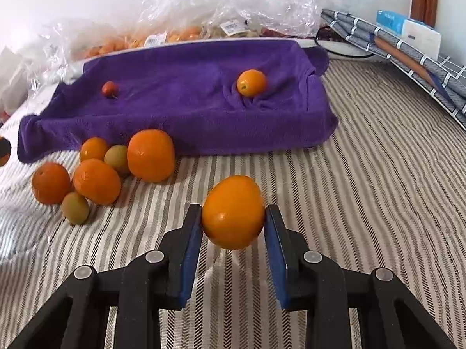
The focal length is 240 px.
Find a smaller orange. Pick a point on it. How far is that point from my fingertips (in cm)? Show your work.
Where the fingertips would meet: at (235, 216), depth ≈ 12.9 cm
Smaller orange: at (251, 83), depth ≈ 24.9 cm
Forward = object depth - fingertip depth = 24.9 - 12.9 = 12.0 cm
Right of the fingertips ≈ 1.8 cm
Down from the fingertips ≈ -10.8 cm
Straight-line distance = sqrt(forward^2 + right^2 + down^2) = sqrt(12.0^2 + 1.8^2 + (-10.8)^2) = 16.2 cm
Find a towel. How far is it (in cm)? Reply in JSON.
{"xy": [180, 90], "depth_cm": 29.4}
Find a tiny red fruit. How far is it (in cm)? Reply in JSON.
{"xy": [108, 90], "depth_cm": 29.3}
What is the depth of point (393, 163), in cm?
18.3
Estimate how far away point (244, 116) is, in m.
0.19
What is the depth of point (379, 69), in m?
0.33
